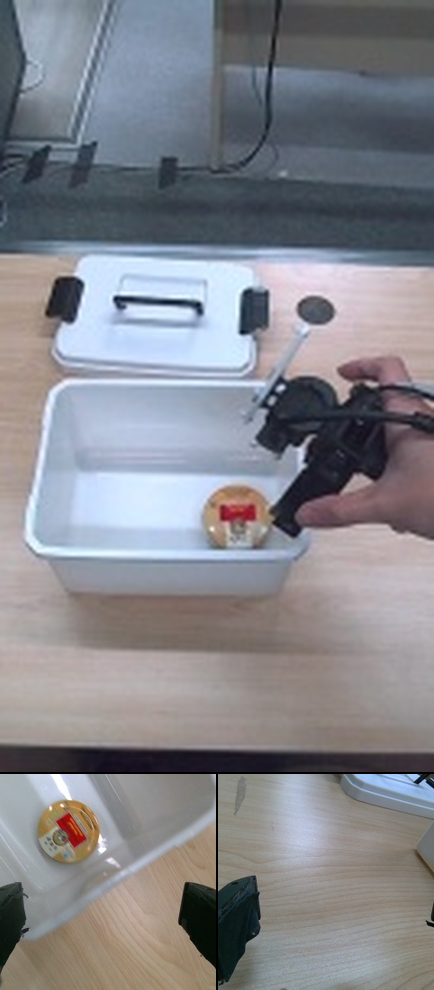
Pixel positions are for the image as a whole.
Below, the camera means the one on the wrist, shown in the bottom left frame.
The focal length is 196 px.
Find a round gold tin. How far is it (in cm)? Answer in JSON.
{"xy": [69, 831], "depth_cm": 23.1}
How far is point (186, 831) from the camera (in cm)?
26.6
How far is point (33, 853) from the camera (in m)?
0.237
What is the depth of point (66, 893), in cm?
24.9
